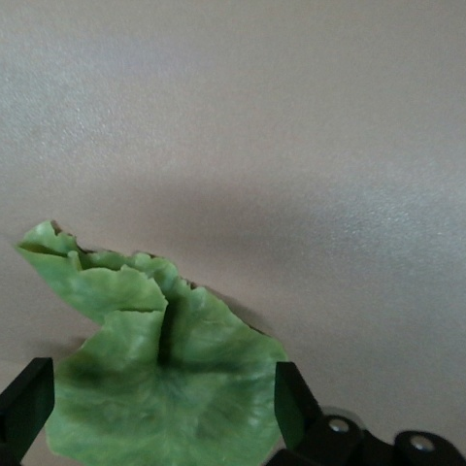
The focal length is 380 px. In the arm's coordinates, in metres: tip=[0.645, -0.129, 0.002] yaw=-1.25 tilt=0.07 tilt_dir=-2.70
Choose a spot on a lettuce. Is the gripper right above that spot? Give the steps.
Lettuce: at (157, 388)
Going straight down, the gripper lands at: (165, 378)
Gap right in the image ≈ -0.004 m
Gap up in the image ≈ -0.005 m
Image right, in the arm's axes = (cos(yaw), sin(yaw)) = (cos(-1.25), sin(-1.25)) = (0.315, -0.949)
Image up, in the arm's axes = (-sin(yaw), cos(yaw)) = (0.949, 0.315)
Move = gap right * image right + gap up * image up = -0.004 * (0.315, -0.949) + (-0.005) * (0.949, 0.315) = (-0.006, 0.002) m
Goal = tip + move = (0.645, -0.129) + (-0.006, 0.002) = (0.639, -0.127) m
Length of the move = sqrt((-0.006)^2 + 0.002^2) = 0.006 m
Lined up (within 0.02 m)? 0.006 < 0.02, so yes
